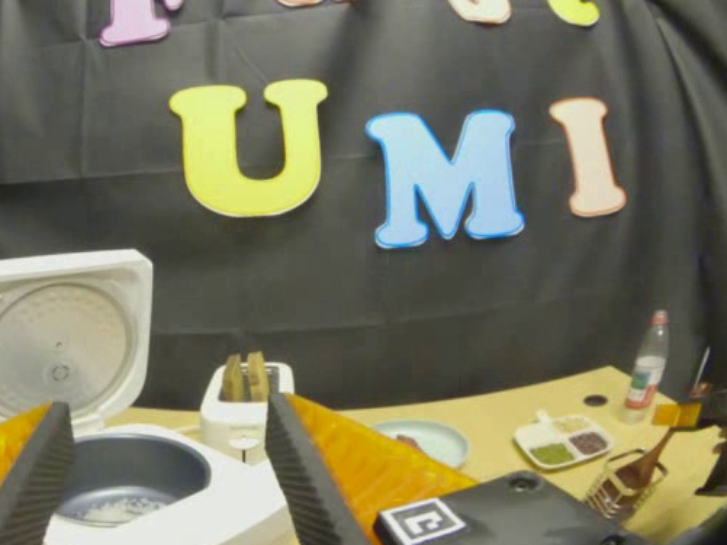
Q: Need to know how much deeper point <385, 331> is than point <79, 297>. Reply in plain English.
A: Looks like 61.2 centimeters.
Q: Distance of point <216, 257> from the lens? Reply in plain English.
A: It's about 100.5 centimeters away.
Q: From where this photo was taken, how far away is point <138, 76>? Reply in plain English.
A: 94.6 centimeters or so.
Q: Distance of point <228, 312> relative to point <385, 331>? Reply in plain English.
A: Somewhere around 36.8 centimeters.
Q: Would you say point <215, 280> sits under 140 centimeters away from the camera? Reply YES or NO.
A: YES
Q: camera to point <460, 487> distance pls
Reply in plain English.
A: It's roughly 10.7 centimeters from the lens.
